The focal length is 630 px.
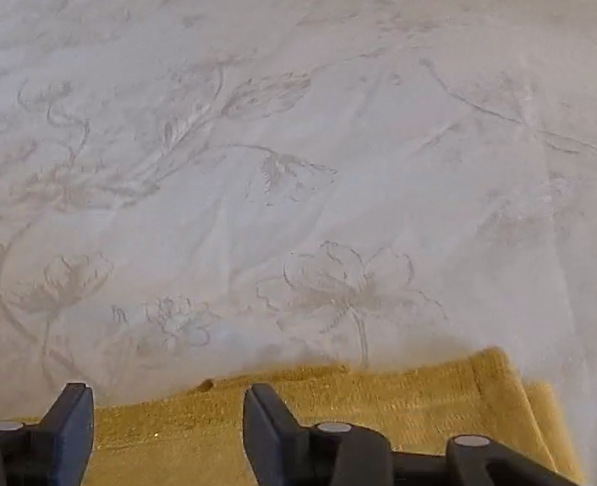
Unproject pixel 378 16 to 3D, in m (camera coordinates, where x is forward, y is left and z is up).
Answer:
(0.476, -0.068, 0.176)

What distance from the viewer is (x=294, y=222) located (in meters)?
0.30

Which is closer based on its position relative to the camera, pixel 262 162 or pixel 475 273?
pixel 475 273

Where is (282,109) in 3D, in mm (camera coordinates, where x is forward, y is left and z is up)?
(377, 8, 80)

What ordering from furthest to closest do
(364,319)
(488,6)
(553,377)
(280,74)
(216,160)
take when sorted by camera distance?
1. (488,6)
2. (280,74)
3. (216,160)
4. (364,319)
5. (553,377)

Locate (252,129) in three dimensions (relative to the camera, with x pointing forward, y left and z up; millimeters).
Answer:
(364, 26, 66)

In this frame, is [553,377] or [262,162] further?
[262,162]

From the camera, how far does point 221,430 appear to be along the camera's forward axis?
0.20 metres

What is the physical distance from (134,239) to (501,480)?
0.24 metres

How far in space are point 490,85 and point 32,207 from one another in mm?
280

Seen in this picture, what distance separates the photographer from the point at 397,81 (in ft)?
1.26

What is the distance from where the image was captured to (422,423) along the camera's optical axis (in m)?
0.20

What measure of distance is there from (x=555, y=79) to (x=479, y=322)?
8.06 inches

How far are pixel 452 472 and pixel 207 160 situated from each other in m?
0.28

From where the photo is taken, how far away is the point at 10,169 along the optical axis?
0.37 meters

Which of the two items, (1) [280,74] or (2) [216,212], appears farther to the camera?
(1) [280,74]

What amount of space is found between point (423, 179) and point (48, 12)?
0.51 m

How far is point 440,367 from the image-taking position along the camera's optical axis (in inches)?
8.30

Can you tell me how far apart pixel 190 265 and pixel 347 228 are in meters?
0.07

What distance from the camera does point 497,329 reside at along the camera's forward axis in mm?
236

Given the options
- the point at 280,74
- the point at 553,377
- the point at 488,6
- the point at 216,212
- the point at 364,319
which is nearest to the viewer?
the point at 553,377

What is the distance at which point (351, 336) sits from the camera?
0.792 feet

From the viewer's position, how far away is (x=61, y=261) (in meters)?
0.29
